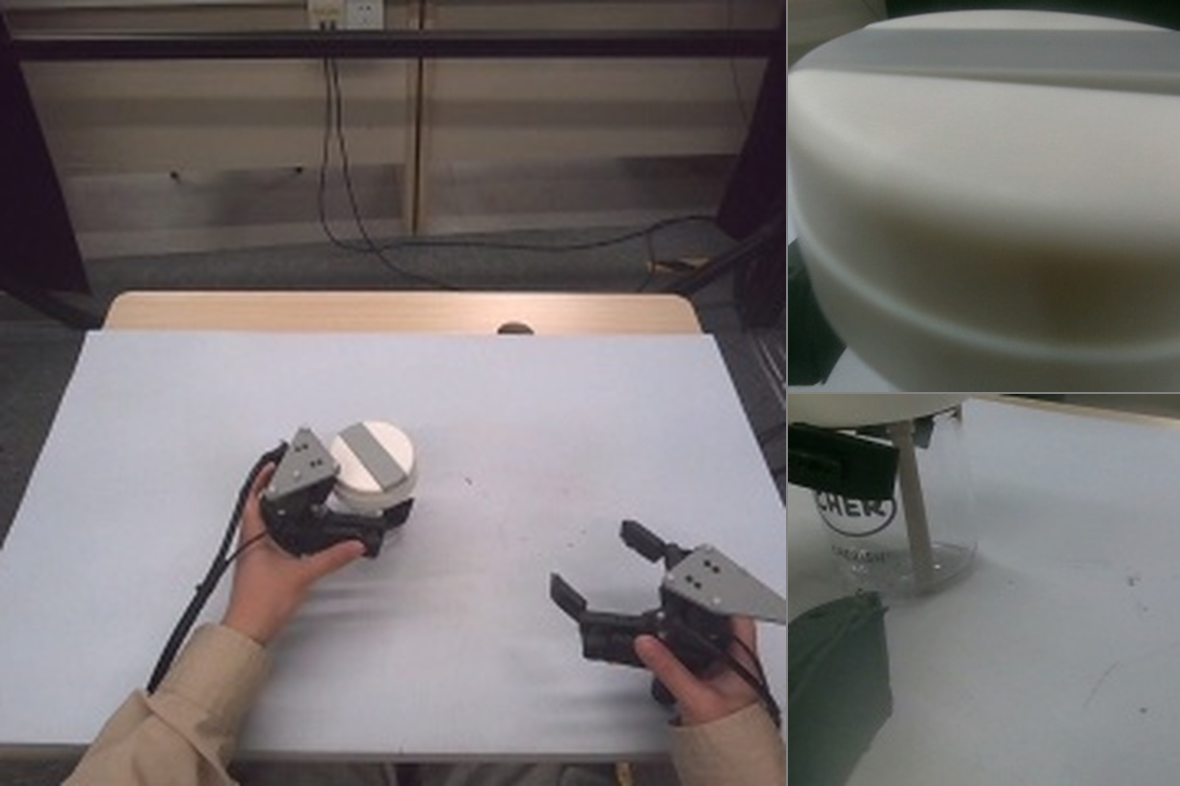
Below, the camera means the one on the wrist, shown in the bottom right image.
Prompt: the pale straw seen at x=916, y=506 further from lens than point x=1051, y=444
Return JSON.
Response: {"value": false}

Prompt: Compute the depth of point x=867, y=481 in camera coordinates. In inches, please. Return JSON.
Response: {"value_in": 9.1}

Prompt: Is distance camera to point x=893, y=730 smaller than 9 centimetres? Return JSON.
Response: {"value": false}

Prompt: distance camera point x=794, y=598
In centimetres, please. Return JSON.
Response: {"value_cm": 29.6}

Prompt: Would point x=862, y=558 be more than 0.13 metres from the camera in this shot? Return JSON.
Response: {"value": true}

